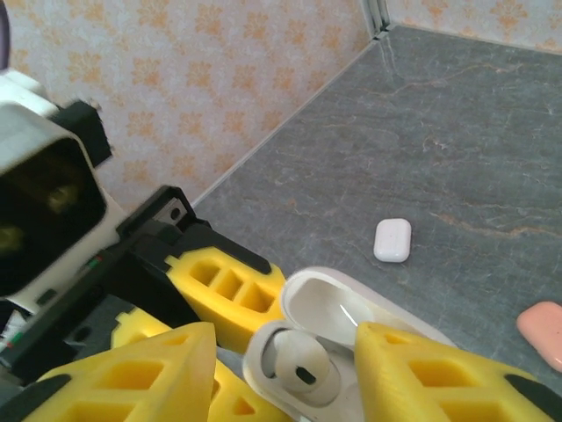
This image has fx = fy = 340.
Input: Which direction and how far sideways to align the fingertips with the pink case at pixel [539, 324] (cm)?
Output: Roughly 24.1 centimetres to the right.
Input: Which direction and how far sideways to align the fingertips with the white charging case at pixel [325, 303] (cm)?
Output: Roughly 1.2 centimetres to the right.
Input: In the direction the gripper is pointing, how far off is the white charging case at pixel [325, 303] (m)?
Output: Roughly 0.012 metres.
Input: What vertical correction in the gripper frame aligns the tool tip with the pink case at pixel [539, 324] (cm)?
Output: Move 16.8 centimetres down.
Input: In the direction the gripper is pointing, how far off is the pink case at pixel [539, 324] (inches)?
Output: 6.8 inches ahead.
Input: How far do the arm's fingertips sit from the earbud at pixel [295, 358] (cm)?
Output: Around 0.6 centimetres to the earbud at pixel [295, 358].
